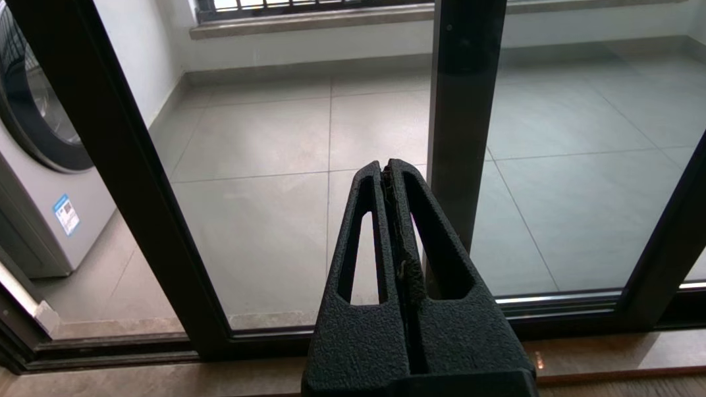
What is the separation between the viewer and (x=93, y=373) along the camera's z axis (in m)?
1.012

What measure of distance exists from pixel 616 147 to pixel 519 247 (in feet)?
2.033

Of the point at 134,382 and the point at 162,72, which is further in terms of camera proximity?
the point at 162,72

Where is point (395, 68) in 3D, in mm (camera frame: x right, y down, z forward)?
(207, -634, 2052)

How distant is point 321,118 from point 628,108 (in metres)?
1.229

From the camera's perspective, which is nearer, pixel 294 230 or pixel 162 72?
pixel 294 230

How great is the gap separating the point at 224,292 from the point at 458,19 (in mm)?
971

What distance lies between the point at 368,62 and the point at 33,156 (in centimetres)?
148.9

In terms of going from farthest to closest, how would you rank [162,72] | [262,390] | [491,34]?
1. [162,72]
2. [262,390]
3. [491,34]

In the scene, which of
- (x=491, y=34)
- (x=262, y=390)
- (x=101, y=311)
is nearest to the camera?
(x=491, y=34)

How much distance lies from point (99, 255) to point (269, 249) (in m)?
0.568

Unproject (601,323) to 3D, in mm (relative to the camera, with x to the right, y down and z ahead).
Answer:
(634, 319, 1078)

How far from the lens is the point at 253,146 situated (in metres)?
1.713

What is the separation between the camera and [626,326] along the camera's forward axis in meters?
1.085

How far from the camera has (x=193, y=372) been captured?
99.8cm

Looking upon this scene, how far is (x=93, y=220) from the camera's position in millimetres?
1355

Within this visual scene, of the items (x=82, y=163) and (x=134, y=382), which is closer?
(x=134, y=382)

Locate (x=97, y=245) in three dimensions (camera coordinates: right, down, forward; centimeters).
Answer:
(-84.7, 15.7, 139.3)

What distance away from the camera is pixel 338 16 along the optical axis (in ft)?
6.622

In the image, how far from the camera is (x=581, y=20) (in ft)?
6.071

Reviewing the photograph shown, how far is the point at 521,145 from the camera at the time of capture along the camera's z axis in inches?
60.10

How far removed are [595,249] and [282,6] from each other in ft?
6.097

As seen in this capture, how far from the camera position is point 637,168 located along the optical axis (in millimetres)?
1404
